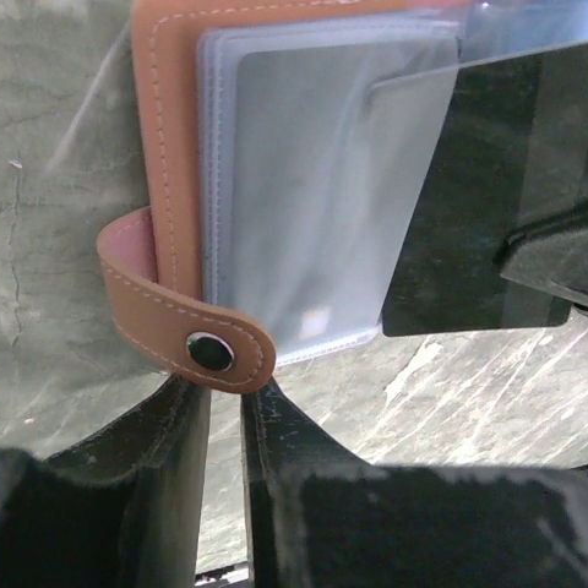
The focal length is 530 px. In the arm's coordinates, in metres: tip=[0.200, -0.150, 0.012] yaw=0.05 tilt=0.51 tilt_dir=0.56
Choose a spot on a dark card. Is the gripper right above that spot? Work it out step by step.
Dark card: pixel (512, 183)
Where the gripper would land: (215, 345)
Offset right in the picture ≈ 0.070 m
Offset up in the picture ≈ 0.049 m
Picture right, in the arm's axes = (cos(yaw), sin(yaw)) = (cos(0.05), sin(0.05)) = (0.999, 0.050)
Picture up, in the arm's axes = (-sin(yaw), cos(yaw)) = (-0.050, 0.999)
Move = offset right × picture right + offset up × picture up = 0.070 × (0.999, 0.050) + 0.049 × (-0.050, 0.999) = (0.067, 0.052) m
New position = tip + move = (0.200, -0.150) + (0.067, 0.052) = (0.267, -0.098) m
Distance to move = √(0.067² + 0.052²) = 0.085 m
Lined up (within 0.02 m)? 0.085 ≥ 0.02, so no
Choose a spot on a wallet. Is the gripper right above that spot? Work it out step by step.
Wallet: pixel (172, 147)
Where the gripper would land: (215, 345)
Offset right in the picture ≈ -0.011 m
Offset up in the picture ≈ 0.065 m
Picture right, in the arm's axes = (cos(yaw), sin(yaw)) = (cos(0.05), sin(0.05)) = (0.999, 0.050)
Picture up, in the arm's axes = (-sin(yaw), cos(yaw)) = (-0.050, 0.999)
Move = offset right × picture right + offset up × picture up = -0.011 × (0.999, 0.050) + 0.065 × (-0.050, 0.999) = (-0.014, 0.064) m
New position = tip + move = (0.200, -0.150) + (-0.014, 0.064) = (0.186, -0.086) m
Distance to move = √((-0.014)² + 0.064²) = 0.066 m
Lined up (within 0.02 m)? 0.066 ≥ 0.02, so no
